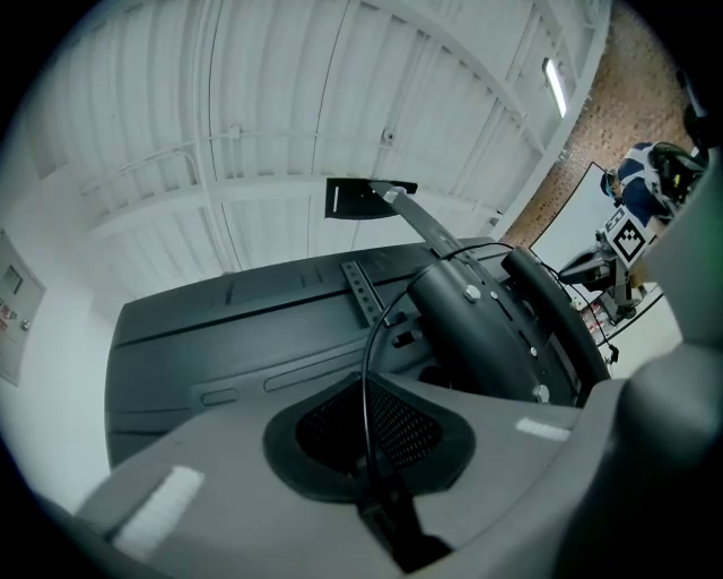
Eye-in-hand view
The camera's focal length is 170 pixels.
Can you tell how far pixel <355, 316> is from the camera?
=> About 0.24 metres
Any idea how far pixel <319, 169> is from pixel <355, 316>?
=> About 1.46 metres
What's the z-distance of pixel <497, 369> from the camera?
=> About 0.09 metres
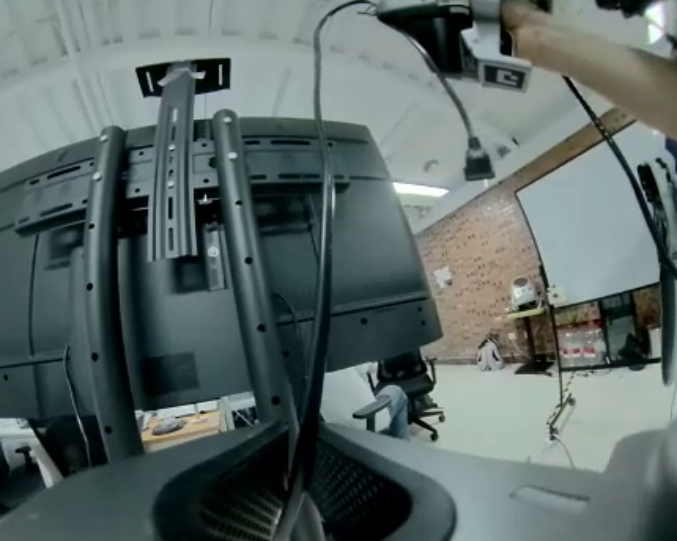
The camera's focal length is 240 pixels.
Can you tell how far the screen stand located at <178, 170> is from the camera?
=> About 0.34 metres
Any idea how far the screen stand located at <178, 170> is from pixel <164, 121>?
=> About 0.15 metres
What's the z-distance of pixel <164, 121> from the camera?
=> About 0.37 metres
